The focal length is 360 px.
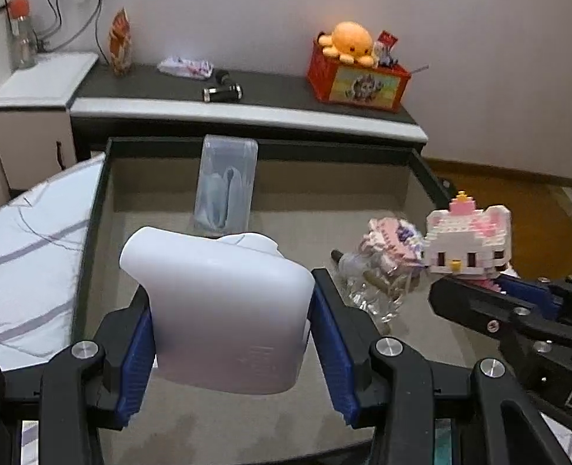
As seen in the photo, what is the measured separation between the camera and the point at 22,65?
907 millimetres

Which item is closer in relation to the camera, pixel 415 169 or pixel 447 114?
pixel 415 169

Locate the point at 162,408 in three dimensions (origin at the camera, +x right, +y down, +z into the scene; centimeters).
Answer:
(-6.7, 10.5, 18.5)

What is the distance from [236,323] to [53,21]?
4.546 ft

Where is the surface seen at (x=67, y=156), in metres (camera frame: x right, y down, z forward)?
(-0.681, -0.227, 0.966)

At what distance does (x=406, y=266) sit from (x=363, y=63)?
1.004m

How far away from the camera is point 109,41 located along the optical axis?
3.457 ft

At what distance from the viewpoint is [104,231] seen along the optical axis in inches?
9.17

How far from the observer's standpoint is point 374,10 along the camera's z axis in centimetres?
116.9

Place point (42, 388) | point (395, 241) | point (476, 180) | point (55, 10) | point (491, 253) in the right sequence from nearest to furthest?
point (42, 388)
point (491, 253)
point (395, 241)
point (55, 10)
point (476, 180)

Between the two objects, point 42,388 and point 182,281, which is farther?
point 182,281

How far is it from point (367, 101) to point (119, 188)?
111.7 centimetres

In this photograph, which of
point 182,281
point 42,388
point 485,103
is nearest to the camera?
point 42,388

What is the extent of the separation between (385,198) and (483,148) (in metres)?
1.835

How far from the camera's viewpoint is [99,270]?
21.1cm

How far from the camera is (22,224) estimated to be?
239mm

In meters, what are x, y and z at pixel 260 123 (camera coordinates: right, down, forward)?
(-0.070, -0.315, 1.017)

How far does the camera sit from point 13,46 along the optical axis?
2.759ft

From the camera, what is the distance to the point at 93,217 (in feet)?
0.655

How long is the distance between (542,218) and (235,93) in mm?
1951

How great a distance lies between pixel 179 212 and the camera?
289 millimetres

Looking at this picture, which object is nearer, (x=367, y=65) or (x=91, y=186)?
(x=91, y=186)

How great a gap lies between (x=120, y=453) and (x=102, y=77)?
1195mm
